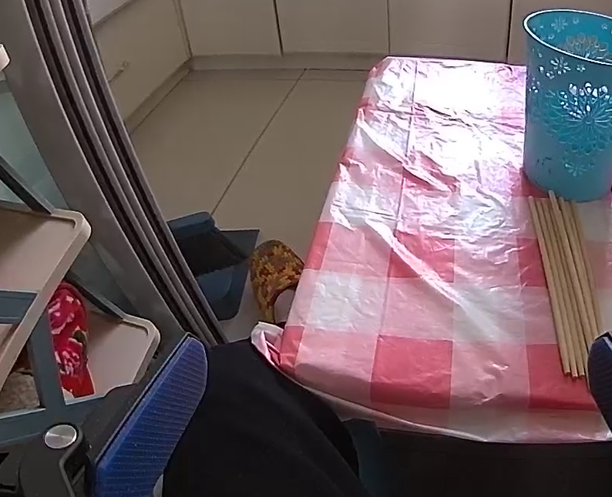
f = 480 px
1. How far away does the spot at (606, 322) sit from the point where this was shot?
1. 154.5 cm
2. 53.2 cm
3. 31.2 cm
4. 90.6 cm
3. 31.2 cm
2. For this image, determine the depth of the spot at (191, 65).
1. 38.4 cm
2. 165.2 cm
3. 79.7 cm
2. 165.2 cm
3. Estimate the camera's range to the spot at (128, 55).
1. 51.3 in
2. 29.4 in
1. 51.3 in
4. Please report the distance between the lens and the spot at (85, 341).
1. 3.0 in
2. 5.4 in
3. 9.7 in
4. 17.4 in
4. 17.4 in
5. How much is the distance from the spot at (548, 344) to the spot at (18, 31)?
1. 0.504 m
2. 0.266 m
1. 0.504 m
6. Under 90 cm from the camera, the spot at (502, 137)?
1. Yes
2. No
1. Yes
